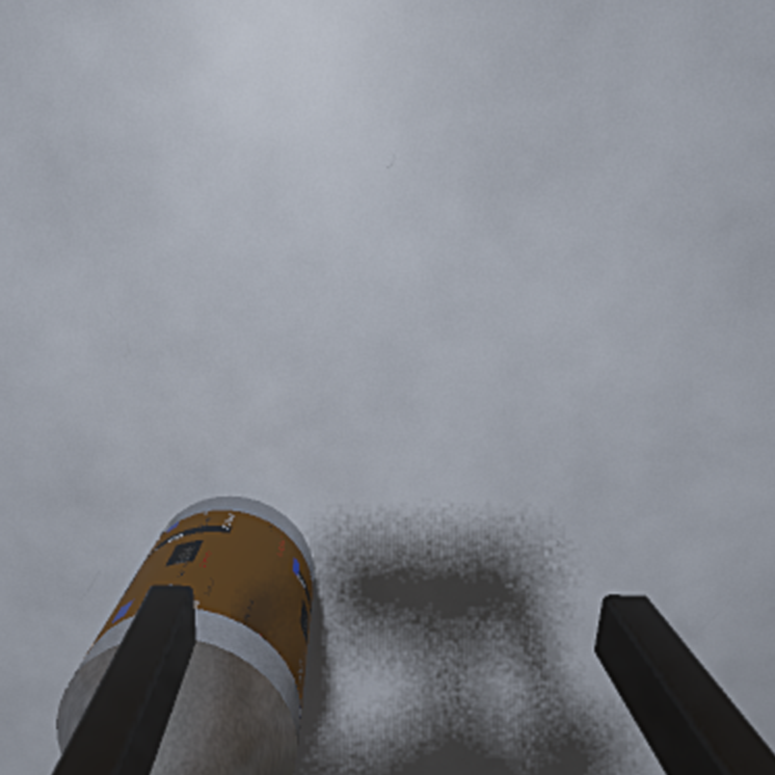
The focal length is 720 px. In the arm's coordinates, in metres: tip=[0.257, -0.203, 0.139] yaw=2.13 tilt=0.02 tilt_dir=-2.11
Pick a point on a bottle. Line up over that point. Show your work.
Bottle: pixel (219, 701)
Going straight down, the gripper lands at: (369, 413)
Error right in the image ≈ -0.038 m
Error up in the image ≈ -0.044 m
Image right, in the arm's axes = (cos(yaw), sin(yaw)) = (cos(2.13), sin(2.13)) = (-0.531, 0.848)
Image up, in the arm's axes = (-sin(yaw), cos(yaw)) = (-0.848, -0.531)
Move = error right · image right + error up · image up = -0.038 · (-0.531, 0.848) + (-0.044) · (-0.848, -0.531) = (0.057, -0.009) m
Goal = tip + move = (0.257, -0.203) + (0.057, -0.009) = (0.314, -0.212) m
Length of the move = √(0.057² + (-0.009)²) = 0.058 m
Already lined up (within 0.02 m)? 0.058 ≥ 0.02, so no
